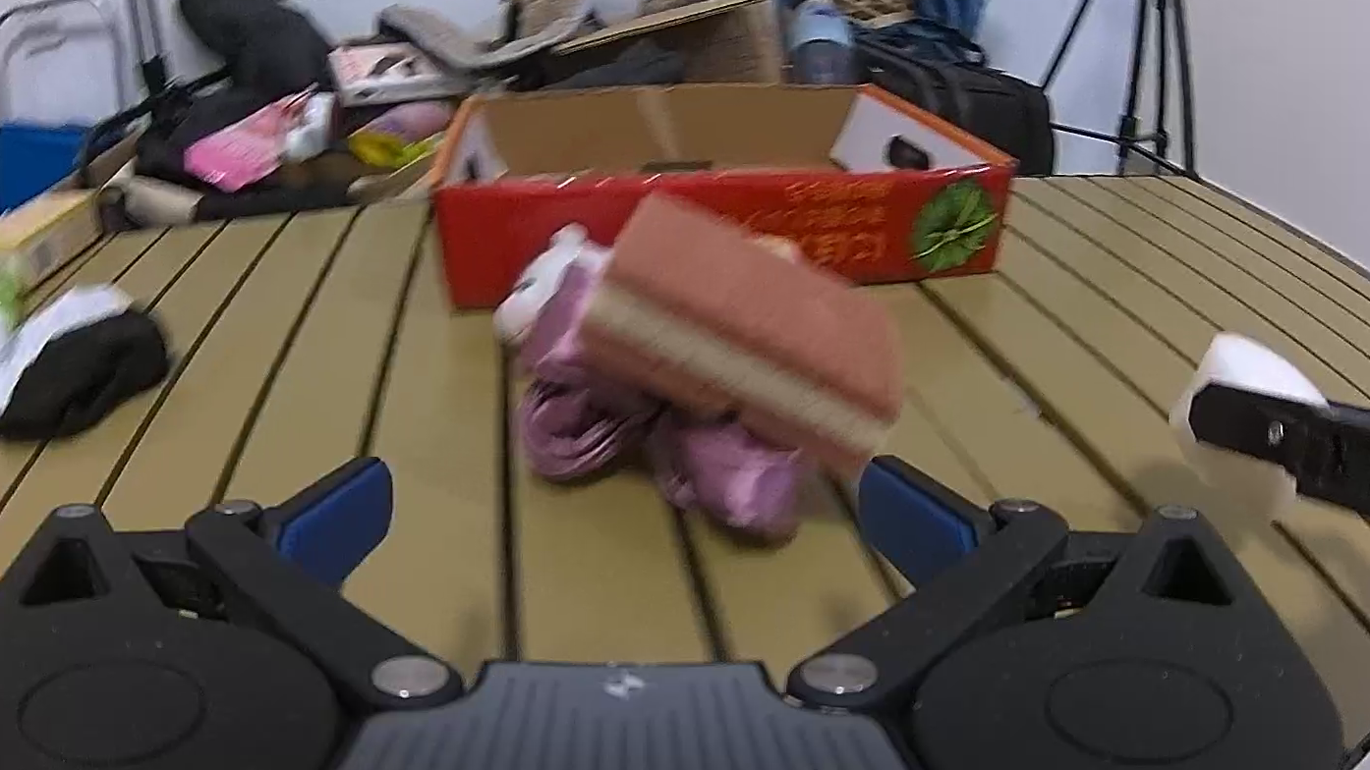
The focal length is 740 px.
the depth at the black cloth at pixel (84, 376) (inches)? I'd say 11.5 in.
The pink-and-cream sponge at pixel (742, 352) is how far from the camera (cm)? Around 20.6 cm.
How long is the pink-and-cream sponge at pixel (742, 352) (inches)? I make the pink-and-cream sponge at pixel (742, 352) about 3.7 in.
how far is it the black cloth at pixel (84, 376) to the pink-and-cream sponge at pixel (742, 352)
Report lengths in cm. Looks like 31.7 cm.
